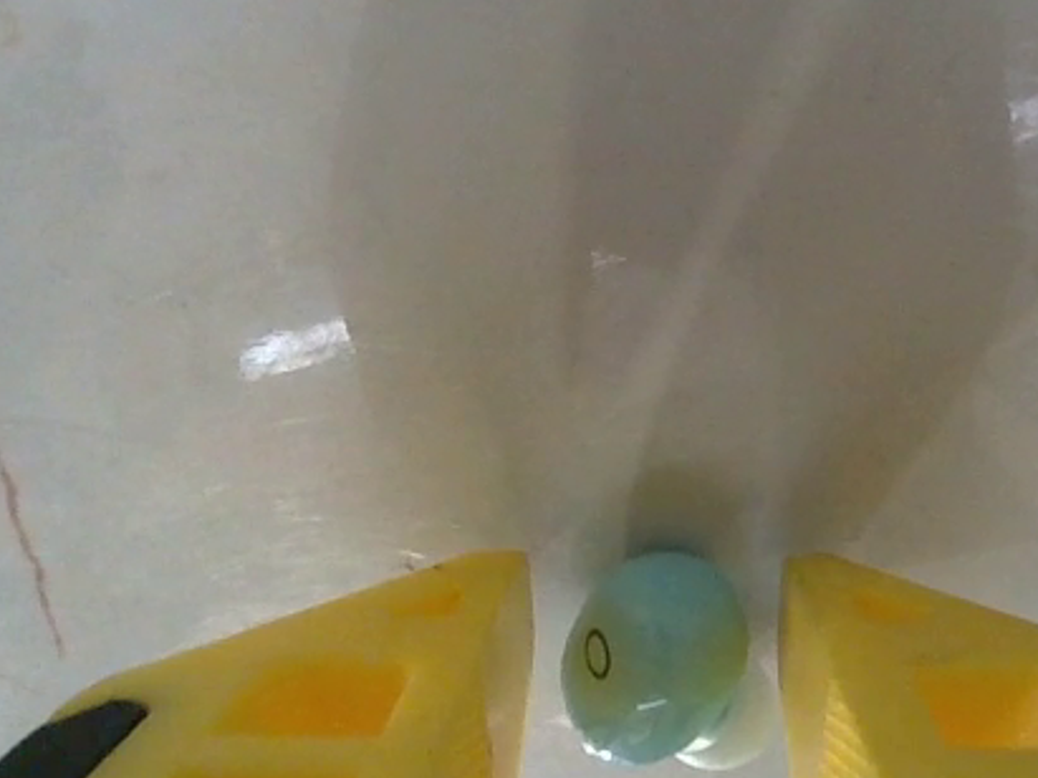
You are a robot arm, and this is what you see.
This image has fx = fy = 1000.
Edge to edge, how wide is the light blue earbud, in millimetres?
15 millimetres

